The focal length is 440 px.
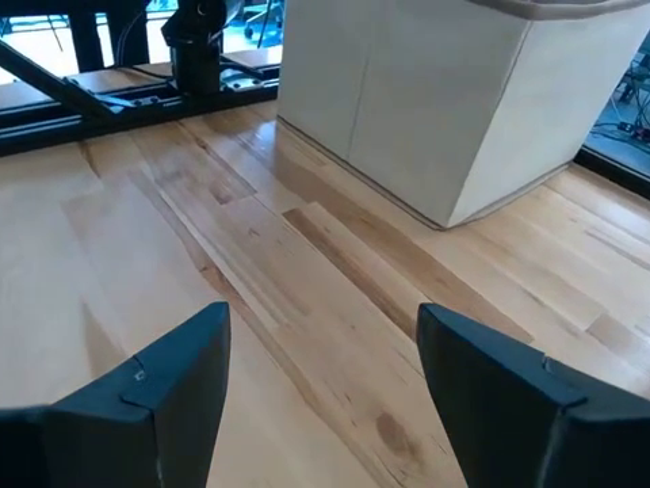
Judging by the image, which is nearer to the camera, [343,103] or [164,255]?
[164,255]

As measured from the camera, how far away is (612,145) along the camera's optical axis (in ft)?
9.550

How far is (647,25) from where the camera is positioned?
0.478 metres

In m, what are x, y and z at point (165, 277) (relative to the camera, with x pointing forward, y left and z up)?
(0.359, 0.133, -0.028)

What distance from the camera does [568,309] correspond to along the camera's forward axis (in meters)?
0.397

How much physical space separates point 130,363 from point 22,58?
467 mm

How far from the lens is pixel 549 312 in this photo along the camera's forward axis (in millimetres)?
390

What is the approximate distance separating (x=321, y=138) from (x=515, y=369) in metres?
0.495

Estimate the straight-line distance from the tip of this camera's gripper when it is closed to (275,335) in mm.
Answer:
229

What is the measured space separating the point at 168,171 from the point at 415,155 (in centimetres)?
26.3

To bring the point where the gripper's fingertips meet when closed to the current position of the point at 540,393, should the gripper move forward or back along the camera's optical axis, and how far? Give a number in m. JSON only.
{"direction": "back", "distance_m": 0.044}

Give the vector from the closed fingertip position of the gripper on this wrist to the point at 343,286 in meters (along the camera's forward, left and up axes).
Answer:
(0.268, -0.013, -0.017)

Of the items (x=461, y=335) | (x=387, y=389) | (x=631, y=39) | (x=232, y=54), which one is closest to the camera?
(x=461, y=335)

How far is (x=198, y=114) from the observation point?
584 mm

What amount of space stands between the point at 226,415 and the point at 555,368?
0.799ft

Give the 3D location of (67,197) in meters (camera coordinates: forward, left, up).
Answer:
(0.420, 0.258, 0.047)

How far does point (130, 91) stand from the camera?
0.566 m

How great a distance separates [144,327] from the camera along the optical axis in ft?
1.045

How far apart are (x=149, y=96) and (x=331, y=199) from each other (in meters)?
0.304

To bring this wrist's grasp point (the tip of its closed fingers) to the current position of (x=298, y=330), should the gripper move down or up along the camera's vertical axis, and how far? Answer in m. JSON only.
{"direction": "down", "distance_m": 0.046}

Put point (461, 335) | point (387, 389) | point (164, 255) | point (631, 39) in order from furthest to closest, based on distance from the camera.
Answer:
1. point (631, 39)
2. point (164, 255)
3. point (387, 389)
4. point (461, 335)

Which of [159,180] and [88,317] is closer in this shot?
[88,317]

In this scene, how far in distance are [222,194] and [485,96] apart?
261 mm

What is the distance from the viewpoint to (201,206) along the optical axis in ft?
1.432

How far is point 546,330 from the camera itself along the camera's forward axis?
1.229 feet

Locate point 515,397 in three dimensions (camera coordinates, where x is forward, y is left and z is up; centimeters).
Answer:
(7.1, -3.0, -2.4)

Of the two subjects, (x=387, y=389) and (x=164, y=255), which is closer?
(x=387, y=389)
